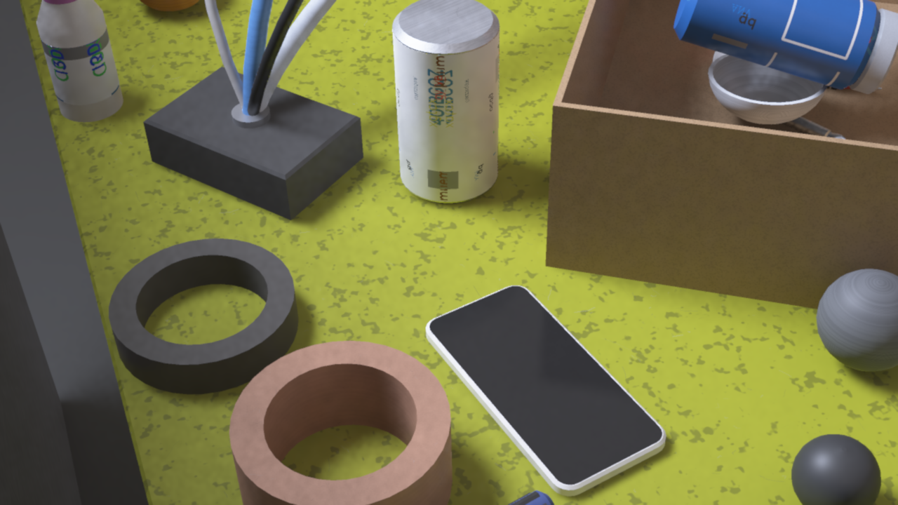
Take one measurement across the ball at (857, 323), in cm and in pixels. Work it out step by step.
Physical size ≈ 5.4 cm
Opposite edges: (857, 271), (857, 369)
Size in pixels = 369 - 271 = 98 px
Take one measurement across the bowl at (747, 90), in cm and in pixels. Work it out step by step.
Physical size ≈ 7.5 cm
Opposite edges: (709, 79), (809, 110)
Size in pixels = sqrt((809 - 709)^2 + (110 - 79)^2) = 105 px
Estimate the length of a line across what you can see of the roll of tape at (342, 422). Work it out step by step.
Physical size ≈ 10.9 cm
Opposite edges: (230, 422), (450, 422)
Size in pixels = 450 - 230 = 220 px
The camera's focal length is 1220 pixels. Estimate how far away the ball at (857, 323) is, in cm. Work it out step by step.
Depth = focal length * physical size / size in pixels = 1220 * 5.4 / 98 = 67.2 cm
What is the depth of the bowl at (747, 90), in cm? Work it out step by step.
Depth = focal length * physical size / size in pixels = 1220 * 7.5 / 105 = 87.1 cm
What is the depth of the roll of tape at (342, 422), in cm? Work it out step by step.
Depth = focal length * physical size / size in pixels = 1220 * 10.9 / 220 = 60.4 cm
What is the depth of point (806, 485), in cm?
59.1
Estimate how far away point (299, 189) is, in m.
0.788
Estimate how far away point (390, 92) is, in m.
0.906
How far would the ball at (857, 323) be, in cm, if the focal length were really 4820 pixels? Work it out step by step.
Depth = focal length * physical size / size in pixels = 4820 * 5.4 / 98 = 265.6 cm
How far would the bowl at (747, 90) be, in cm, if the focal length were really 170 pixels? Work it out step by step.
Depth = focal length * physical size / size in pixels = 170 * 7.5 / 105 = 12.1 cm
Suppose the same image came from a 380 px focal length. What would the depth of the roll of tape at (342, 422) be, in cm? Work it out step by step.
Depth = focal length * physical size / size in pixels = 380 * 10.9 / 220 = 18.8 cm
